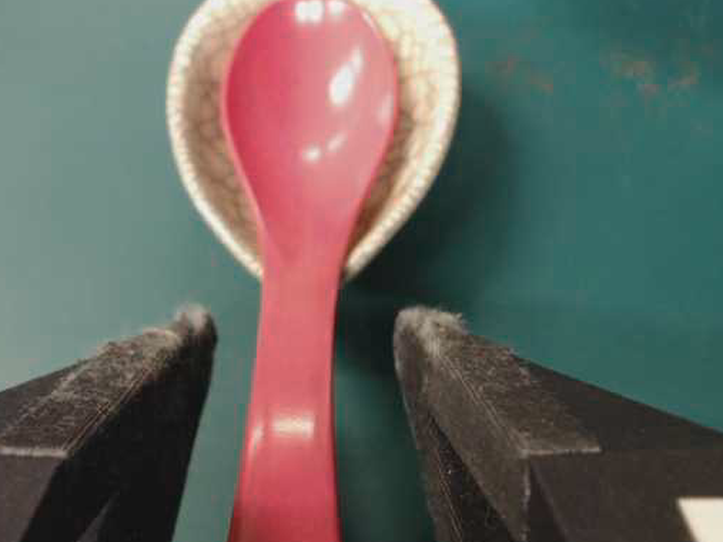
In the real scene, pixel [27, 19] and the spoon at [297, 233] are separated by 4.8 inches, point to point.
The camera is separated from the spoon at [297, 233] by 7.2 inches.
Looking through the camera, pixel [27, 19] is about 9.9 inches away.
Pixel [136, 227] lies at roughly 8.3 inches from the camera.
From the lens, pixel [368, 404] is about 7.4 inches away.
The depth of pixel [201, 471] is 7.1 inches.
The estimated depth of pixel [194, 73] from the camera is 8.2 inches.
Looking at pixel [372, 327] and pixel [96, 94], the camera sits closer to pixel [372, 327].
